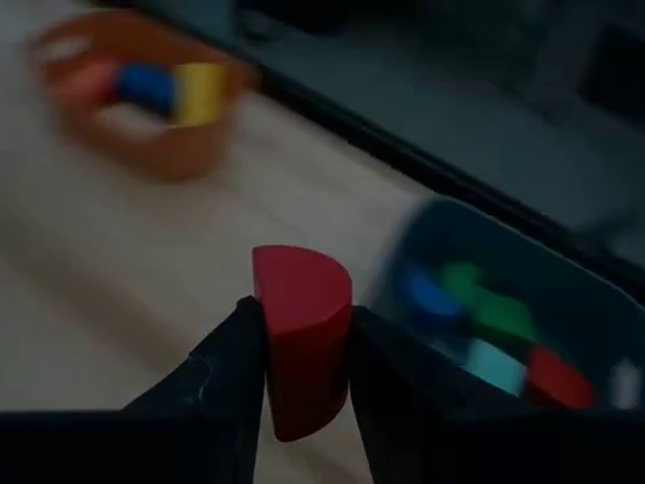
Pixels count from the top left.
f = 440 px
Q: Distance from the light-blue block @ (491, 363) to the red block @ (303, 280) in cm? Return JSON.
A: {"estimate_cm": 21.8}
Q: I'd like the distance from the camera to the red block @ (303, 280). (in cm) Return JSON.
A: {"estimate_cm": 9.5}
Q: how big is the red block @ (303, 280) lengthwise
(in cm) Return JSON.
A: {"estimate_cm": 4.1}
